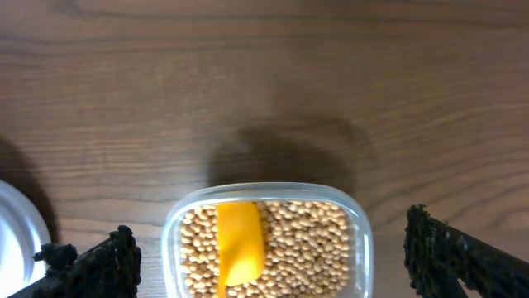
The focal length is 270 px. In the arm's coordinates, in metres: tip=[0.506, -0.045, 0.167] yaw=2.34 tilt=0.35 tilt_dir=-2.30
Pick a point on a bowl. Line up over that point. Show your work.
Bowl: at (259, 191)
Where the gripper would land: (266, 182)
Offset right in the picture: about -0.005 m
Offset up in the picture: about -0.006 m
Picture right, in the arm's axes = (cos(yaw), sin(yaw)) = (cos(2.34), sin(2.34)) = (-0.696, 0.718)
Picture up, in the arm's axes = (-sin(yaw), cos(yaw)) = (-0.718, -0.696)
Move = offset right * picture right + offset up * picture up = -0.005 * (-0.696, 0.718) + (-0.006) * (-0.718, -0.696) = (0.008, 0.001) m
Target = tip + move = (0.506, -0.045) + (0.008, 0.001) = (0.514, -0.044) m
Length of the move = sqrt(0.008^2 + 0.001^2) = 0.008 m
Already lined up (within 0.02 m)? 0.008 < 0.02, so yes
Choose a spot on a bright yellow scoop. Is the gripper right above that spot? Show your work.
Bright yellow scoop: at (240, 234)
Where the gripper would land: (266, 182)
Offset right in the picture: about -0.019 m
Offset up in the picture: about -0.036 m
Picture right, in the arm's axes = (cos(yaw), sin(yaw)) = (cos(2.34), sin(2.34)) = (-0.696, 0.718)
Picture up, in the arm's axes = (-sin(yaw), cos(yaw)) = (-0.718, -0.696)
Move = offset right * picture right + offset up * picture up = -0.019 * (-0.696, 0.718) + (-0.036) * (-0.718, -0.696) = (0.039, 0.011) m
Target = tip + move = (0.506, -0.045) + (0.039, 0.011) = (0.545, -0.034) m
Length of the move = sqrt(0.039^2 + 0.011^2) = 0.041 m
Lined up (within 0.02 m)? 0.041 >= 0.02, so no
